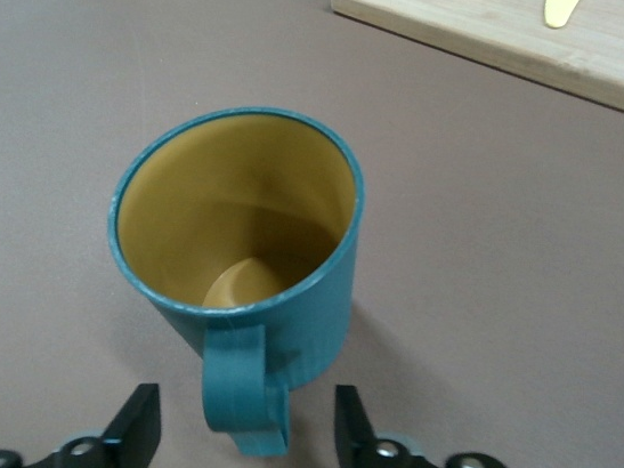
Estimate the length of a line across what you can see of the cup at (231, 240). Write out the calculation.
Physical size ≈ 10.7 cm
Opposite edges: (209, 426), (248, 107)
Apparent size = √((248 - 209)² + (426 - 107)²) = 321 px
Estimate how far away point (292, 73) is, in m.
0.328
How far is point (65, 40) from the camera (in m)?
0.395
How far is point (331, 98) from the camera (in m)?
0.308
